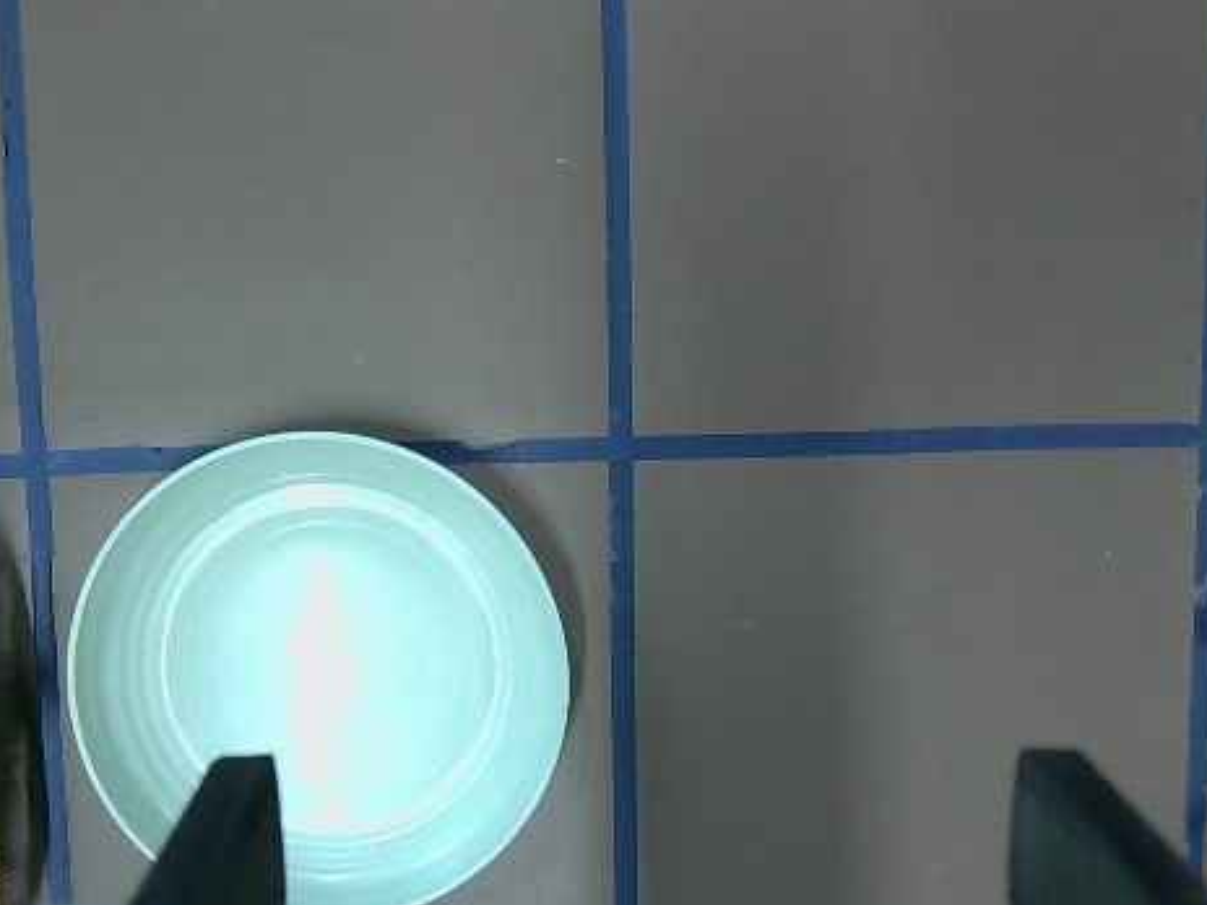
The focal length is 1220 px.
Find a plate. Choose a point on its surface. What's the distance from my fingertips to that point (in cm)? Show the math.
Where the fingertips would meet: at (643, 780), depth ≈ 15.9 cm
Plate: at (313, 599), depth ≈ 49.6 cm
Ahead = object depth - fingertip depth = 49.6 - 15.9 = 33.7 cm
Right of the fingertips ≈ -11.1 cm
Down from the fingertips ≈ 0.8 cm
Total distance = sqrt(ahead^2 + right^2 + down^2) = sqrt(33.7^2 + (-11.1)^2 + 0.8^2) = 35.5 cm
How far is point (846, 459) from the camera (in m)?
0.495
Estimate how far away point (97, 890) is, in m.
0.515
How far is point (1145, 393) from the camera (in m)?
0.491
